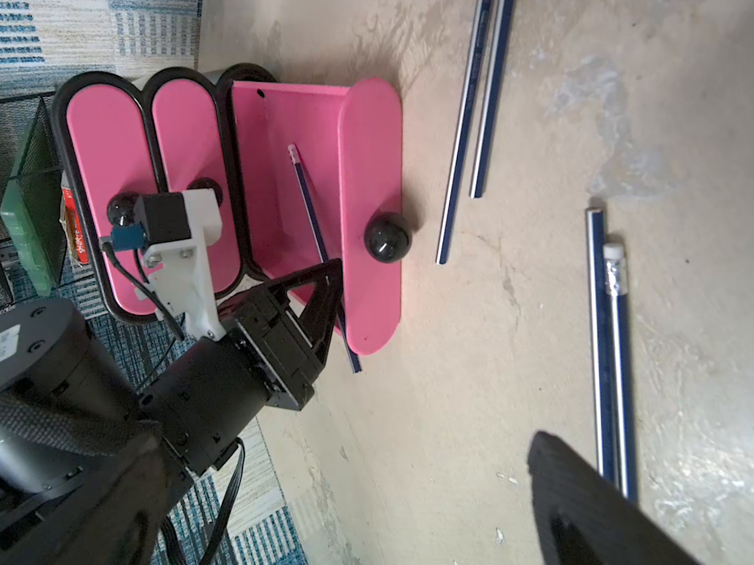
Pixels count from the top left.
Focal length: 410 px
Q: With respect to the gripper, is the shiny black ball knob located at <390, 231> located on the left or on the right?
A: Right.
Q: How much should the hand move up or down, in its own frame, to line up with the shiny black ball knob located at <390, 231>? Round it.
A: 3 cm down.
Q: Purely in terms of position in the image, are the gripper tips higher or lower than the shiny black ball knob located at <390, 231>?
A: Lower.
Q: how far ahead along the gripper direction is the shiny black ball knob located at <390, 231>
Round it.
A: 16 cm.
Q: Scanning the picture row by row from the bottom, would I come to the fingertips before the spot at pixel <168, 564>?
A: No.
